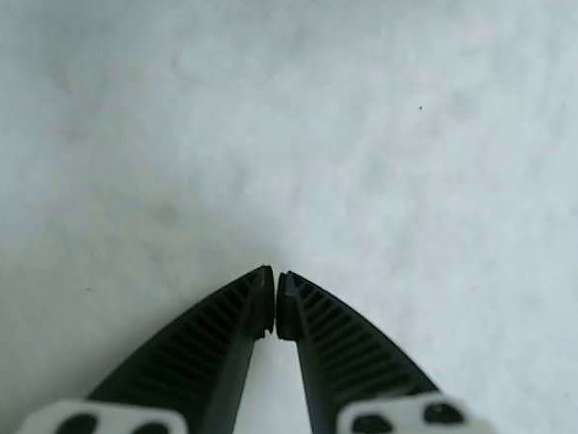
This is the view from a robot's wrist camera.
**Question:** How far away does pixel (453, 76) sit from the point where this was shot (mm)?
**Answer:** 143 millimeters.

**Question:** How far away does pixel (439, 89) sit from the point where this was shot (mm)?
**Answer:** 142 millimeters.

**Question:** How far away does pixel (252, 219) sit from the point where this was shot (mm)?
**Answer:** 137 millimeters.

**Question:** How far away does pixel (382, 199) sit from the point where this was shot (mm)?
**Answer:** 139 millimeters.

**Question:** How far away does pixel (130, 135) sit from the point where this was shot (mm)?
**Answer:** 137 millimeters.

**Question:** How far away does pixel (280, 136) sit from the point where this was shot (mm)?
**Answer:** 139 millimeters.

